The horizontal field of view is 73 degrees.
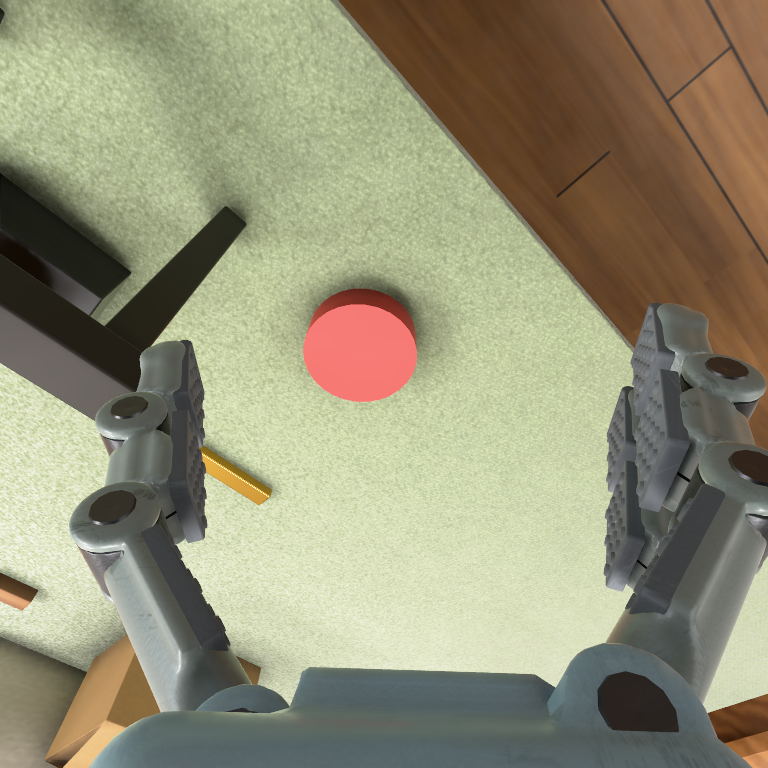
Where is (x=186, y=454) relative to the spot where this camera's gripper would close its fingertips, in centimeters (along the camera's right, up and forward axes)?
(-4.7, -1.8, -4.0)

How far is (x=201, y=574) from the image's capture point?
69.3cm

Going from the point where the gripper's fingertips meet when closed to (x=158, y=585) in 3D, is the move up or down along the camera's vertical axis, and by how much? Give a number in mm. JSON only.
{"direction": "down", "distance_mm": 35}

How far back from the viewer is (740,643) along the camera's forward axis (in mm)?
749

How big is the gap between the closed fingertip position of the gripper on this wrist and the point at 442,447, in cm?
41.9

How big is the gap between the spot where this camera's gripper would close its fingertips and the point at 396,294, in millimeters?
319

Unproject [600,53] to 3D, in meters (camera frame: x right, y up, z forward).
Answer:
(0.444, 0.677, 1.062)

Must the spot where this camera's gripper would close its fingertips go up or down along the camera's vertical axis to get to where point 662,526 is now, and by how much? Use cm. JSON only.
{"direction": "down", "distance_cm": 3.3}

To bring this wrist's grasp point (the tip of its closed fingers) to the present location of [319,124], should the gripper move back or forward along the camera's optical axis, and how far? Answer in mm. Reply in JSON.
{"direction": "forward", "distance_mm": 236}

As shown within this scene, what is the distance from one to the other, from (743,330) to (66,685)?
1.71 meters

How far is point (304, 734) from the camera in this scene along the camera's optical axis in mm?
50

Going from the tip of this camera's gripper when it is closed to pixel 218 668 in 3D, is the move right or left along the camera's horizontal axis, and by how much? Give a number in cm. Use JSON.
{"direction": "left", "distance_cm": 3.1}

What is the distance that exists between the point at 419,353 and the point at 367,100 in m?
0.21

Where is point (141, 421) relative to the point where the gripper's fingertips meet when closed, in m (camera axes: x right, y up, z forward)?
(-0.060, -0.012, -0.033)

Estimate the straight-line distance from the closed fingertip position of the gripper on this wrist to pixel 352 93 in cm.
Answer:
30.4

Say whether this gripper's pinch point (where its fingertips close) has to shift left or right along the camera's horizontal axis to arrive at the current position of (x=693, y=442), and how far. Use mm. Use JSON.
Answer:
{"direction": "right", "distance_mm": 47}

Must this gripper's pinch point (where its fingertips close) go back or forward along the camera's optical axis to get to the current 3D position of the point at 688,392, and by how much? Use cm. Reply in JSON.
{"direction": "back", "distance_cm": 4.6}

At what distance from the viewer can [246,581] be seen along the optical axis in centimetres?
69.9

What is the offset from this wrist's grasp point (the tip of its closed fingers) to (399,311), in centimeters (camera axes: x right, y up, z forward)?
(0.6, 5.9, 30.1)

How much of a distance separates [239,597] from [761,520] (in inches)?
29.32
